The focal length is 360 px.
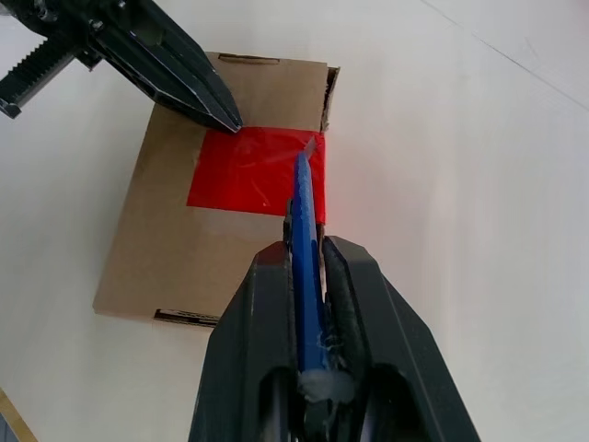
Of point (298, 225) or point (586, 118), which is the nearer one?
point (298, 225)

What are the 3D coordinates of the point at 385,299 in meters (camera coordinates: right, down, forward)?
(0.018, 0.014, 0.066)

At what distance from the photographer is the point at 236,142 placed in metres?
0.173

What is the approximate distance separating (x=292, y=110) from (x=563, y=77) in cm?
21.3

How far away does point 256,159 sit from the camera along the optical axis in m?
0.168

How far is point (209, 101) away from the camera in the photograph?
0.159 m

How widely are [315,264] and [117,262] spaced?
110mm

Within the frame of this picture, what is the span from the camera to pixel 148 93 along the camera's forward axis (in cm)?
16.2

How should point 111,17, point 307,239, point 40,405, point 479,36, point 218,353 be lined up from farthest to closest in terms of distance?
point 479,36 > point 40,405 > point 111,17 > point 307,239 > point 218,353

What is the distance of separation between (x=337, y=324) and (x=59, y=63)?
165 mm

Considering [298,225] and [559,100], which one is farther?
[559,100]

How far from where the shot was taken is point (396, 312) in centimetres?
6.5

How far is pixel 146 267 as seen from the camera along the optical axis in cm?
15.4

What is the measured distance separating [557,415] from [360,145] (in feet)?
0.594

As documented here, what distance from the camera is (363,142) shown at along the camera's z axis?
239 mm

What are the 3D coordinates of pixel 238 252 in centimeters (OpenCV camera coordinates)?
(-2.1, 1.4, 15.3)

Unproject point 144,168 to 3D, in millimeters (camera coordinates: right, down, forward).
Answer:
(-68, -25, 171)

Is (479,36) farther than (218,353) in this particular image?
Yes

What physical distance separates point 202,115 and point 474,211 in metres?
0.168

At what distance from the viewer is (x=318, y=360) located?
2.45 inches

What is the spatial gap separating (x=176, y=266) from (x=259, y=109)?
0.085m

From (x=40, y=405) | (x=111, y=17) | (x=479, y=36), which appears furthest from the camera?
(x=479, y=36)

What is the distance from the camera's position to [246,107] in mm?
180
